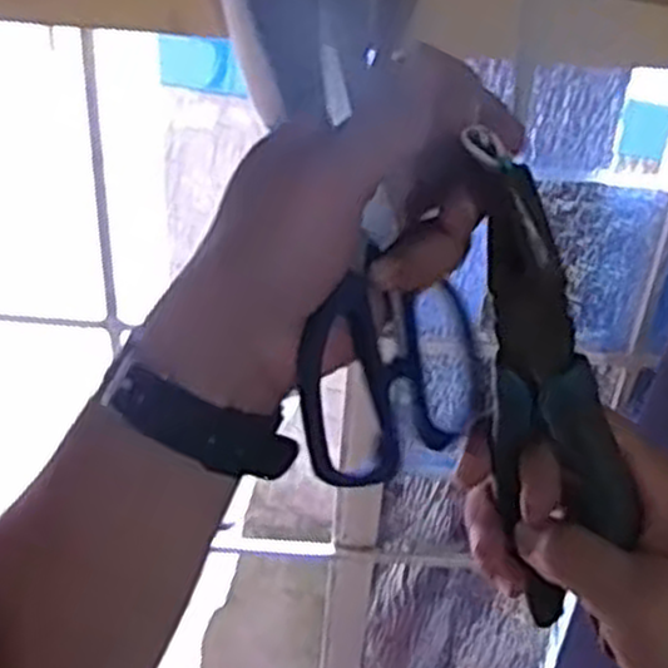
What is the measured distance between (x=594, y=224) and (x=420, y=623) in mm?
450

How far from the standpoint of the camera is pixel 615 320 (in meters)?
0.738

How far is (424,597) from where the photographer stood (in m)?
0.932

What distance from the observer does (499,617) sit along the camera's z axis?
3.110ft

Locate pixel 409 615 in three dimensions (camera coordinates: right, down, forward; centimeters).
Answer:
(7.2, 27.2, 94.5)

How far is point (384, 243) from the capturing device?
365 millimetres

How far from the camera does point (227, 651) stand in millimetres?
2435

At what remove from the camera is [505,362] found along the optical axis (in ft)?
1.193

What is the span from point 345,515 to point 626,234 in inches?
13.76

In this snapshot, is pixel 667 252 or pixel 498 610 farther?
pixel 498 610

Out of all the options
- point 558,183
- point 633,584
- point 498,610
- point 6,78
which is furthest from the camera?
point 498,610

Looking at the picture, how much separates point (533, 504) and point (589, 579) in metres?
0.034

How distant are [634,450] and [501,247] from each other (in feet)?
0.314

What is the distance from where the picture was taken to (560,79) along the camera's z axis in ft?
2.126

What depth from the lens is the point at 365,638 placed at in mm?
959

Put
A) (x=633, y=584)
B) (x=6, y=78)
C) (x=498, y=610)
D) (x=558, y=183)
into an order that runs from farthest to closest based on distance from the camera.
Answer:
(x=498, y=610), (x=6, y=78), (x=558, y=183), (x=633, y=584)

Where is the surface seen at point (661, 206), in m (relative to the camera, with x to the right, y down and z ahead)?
(0.224, -0.087, 0.683)

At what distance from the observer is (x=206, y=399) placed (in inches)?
14.33

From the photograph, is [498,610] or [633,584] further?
[498,610]

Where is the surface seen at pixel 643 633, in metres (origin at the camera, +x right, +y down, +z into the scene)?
(0.110, 0.106, 0.346)

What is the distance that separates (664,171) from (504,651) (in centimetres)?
51.9

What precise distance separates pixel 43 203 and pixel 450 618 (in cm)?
54.1

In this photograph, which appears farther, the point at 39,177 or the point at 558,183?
the point at 39,177
